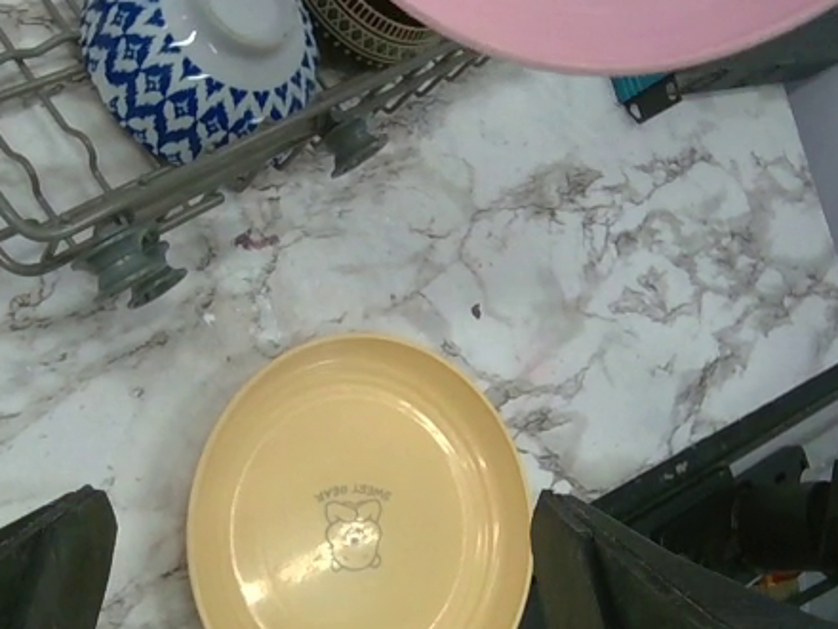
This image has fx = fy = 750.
### In the image, should the plain yellow plate located at (359,513) move up or down to reach the pink white-dotted plate located at (600,12)?
up

### With respect to the blue-white bowl located at (199,37), is the pink white-dotted plate located at (600,12) on the right or the left as seen in the photo?
right

### Would you say the pink white-dotted plate located at (600,12) is closer to the viewer than the plain yellow plate located at (359,513), or farther from the viewer?
closer

### Would the gripper's fingertips be past the blue-white bowl located at (199,37) after a 18 cm push forward?
Nope.

### Which way in the image, up or down, should the robot move the plain yellow plate located at (359,513) to put it at the blue-white bowl located at (199,37)?
up

### If the robot picked up the plain yellow plate located at (359,513), which horizontal direction would it need to carry it to reach the blue-white bowl located at (199,37)?
left

